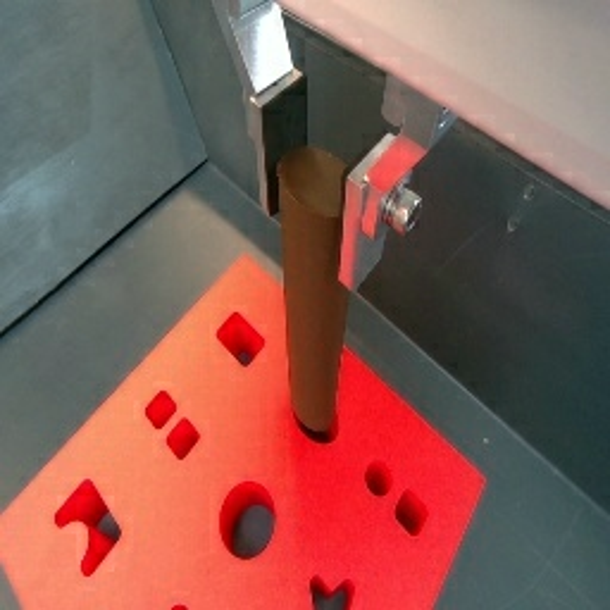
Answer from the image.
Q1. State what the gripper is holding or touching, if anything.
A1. The gripper is holding a brown cylindrical peg between its two metal fingers.

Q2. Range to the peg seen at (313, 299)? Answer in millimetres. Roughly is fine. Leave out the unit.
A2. 160

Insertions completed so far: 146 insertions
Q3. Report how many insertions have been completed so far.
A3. 146 insertions

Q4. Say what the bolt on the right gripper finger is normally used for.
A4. A bolt is normally used for fastening parts together.

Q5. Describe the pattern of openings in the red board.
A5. The red board has a scattering of cut-out holes in different shapes, including round and square ones.

